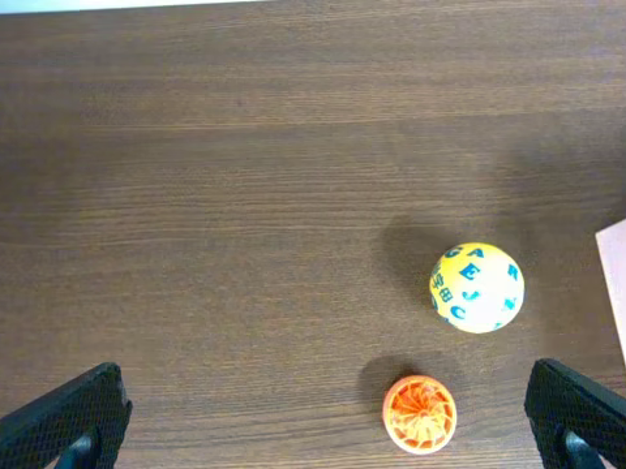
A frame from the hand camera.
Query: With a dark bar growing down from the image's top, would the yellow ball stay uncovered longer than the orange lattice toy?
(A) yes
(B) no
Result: (B)
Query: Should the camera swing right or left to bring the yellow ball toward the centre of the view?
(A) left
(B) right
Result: (B)
